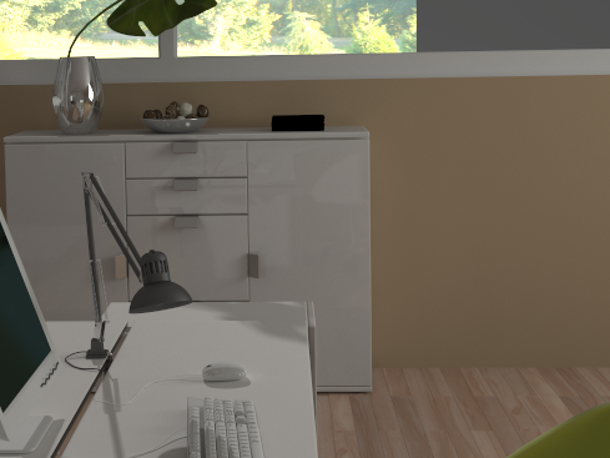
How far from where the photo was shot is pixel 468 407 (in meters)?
4.55

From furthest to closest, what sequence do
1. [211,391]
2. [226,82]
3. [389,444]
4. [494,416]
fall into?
[226,82]
[494,416]
[389,444]
[211,391]

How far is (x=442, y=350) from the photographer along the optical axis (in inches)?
200

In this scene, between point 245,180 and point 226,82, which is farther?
point 226,82

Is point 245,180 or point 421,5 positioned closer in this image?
point 245,180

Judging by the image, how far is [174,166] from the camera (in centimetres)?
453

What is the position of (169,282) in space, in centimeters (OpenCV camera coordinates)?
(-29, 11, 235)

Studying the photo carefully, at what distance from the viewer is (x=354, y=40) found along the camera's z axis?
4.94 meters

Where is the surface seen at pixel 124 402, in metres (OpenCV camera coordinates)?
(-0.39, 0.37, 2.39)

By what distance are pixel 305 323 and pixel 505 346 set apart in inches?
87.2

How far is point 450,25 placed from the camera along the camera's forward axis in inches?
194

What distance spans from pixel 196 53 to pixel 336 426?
5.81ft

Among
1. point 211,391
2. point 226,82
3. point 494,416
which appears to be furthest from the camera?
point 226,82

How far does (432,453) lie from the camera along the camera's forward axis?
13.3ft

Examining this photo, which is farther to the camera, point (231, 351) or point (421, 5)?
point (421, 5)

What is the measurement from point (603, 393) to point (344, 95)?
1.64 m

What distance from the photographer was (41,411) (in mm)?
2336

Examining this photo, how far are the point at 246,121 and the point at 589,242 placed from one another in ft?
5.28

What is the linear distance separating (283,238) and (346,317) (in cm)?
42

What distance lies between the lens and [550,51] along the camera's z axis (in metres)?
4.94

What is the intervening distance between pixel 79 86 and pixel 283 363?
223 centimetres

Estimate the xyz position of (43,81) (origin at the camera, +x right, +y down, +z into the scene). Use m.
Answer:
(-1.20, -0.67, 4.92)

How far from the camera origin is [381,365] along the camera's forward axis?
5074 millimetres
